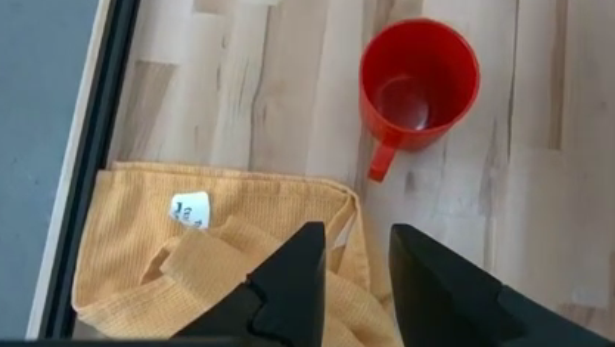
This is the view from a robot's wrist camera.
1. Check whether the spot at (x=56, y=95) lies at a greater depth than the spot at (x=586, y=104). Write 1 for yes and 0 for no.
1
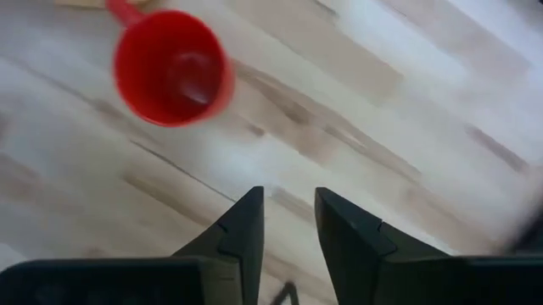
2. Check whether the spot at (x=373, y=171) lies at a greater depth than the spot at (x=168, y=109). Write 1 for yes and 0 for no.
1
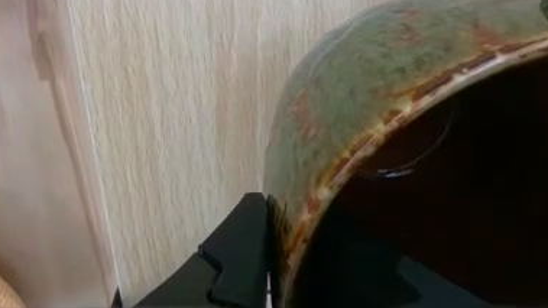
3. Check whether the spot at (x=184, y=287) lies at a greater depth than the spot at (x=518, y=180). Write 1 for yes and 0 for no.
0
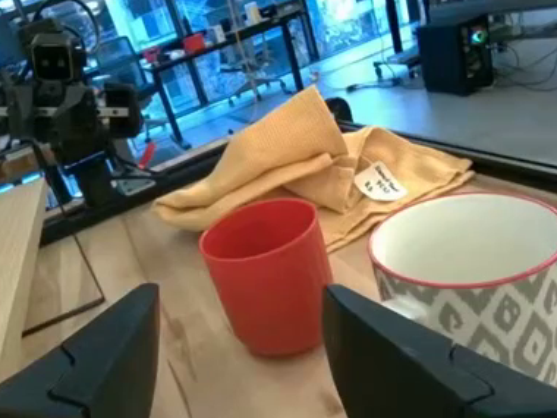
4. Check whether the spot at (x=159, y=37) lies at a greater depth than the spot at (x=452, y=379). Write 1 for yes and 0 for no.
1
